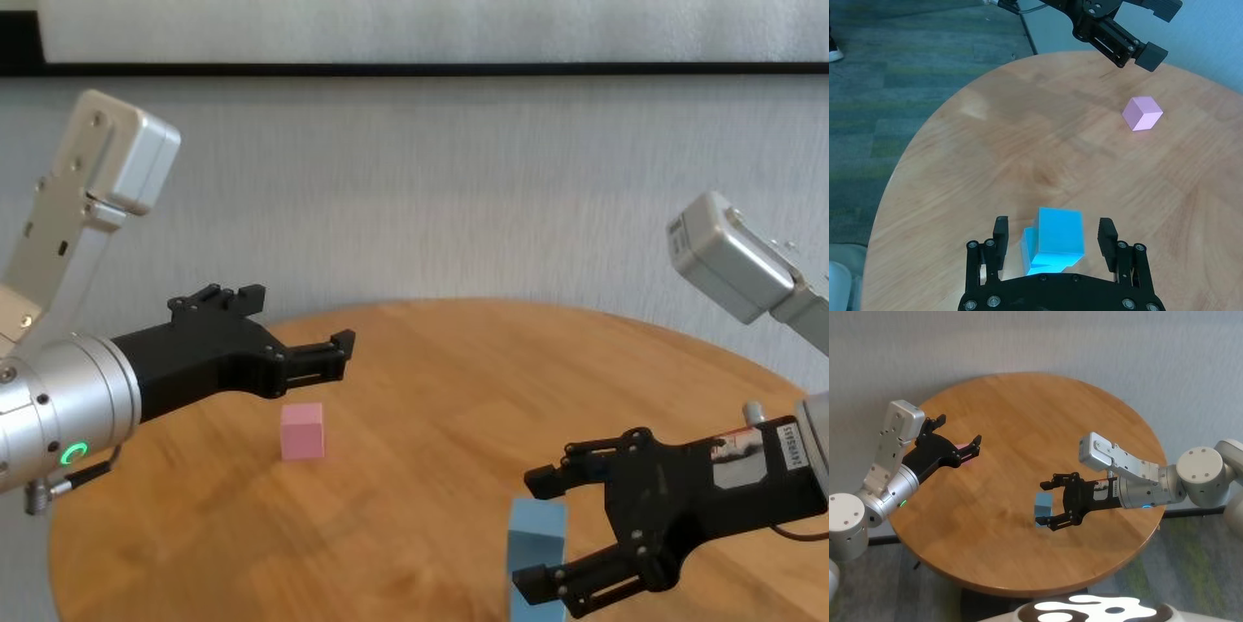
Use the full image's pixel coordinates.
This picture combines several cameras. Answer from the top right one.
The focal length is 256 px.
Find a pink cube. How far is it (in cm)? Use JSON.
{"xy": [1142, 112], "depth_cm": 30.4}
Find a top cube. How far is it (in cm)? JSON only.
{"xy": [1060, 232], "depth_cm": 16.0}
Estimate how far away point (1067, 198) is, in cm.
25.3
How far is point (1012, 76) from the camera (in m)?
0.356
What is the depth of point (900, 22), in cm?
174.3
